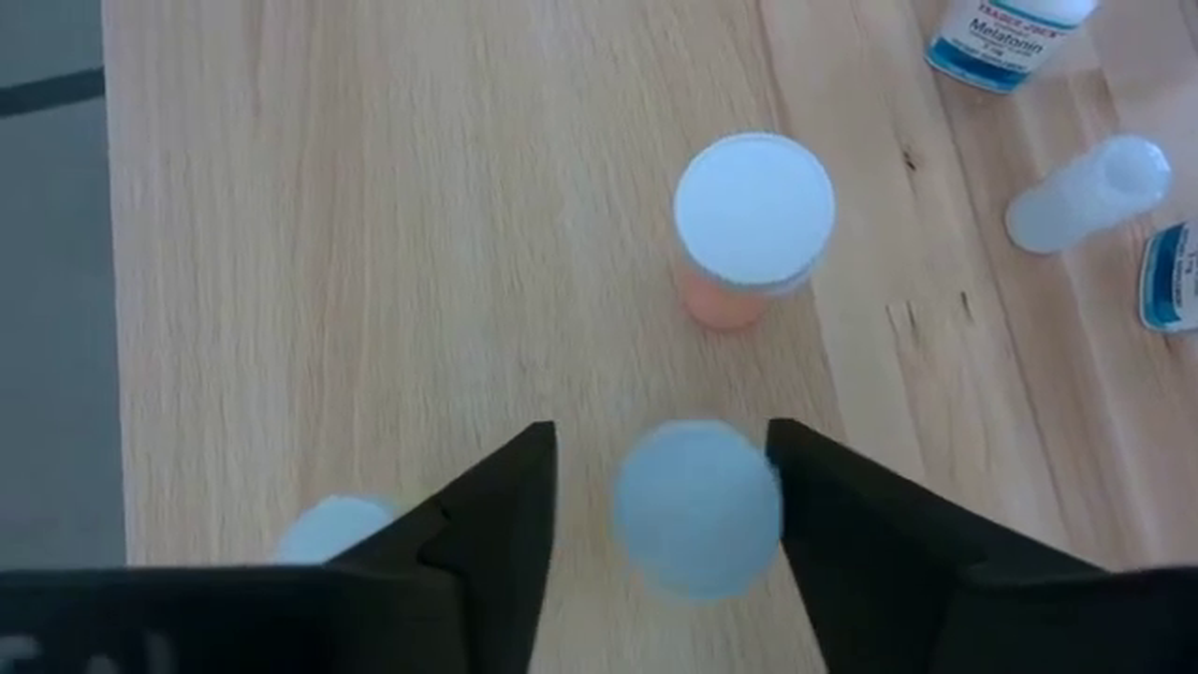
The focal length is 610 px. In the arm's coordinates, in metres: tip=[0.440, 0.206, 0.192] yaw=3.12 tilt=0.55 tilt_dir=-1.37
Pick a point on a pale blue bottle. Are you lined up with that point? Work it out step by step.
Pale blue bottle: pixel (697, 506)
Going straight down, the gripper lands at: (660, 449)
Offset right in the image ≈ 0.006 m
Offset up in the image ≈ -0.009 m
Image right, in the arm's axes = (cos(yaw), sin(yaw)) = (cos(3.12), sin(3.12)) = (-1.000, 0.022)
Image up, in the arm's axes = (-sin(yaw), cos(yaw)) = (-0.022, -1.000)
Move = offset right × image right + offset up × image up = 0.006 × (-1.000, 0.022) + (-0.009) × (-0.022, -1.000) = (-0.006, 0.009) m
New position = tip + move = (0.440, 0.206) + (-0.006, 0.009) = (0.434, 0.215) m
Distance to move = √((-0.006)² + 0.009²) = 0.011 m
Lined up (within 0.02 m)? 0.011 < 0.02, so yes
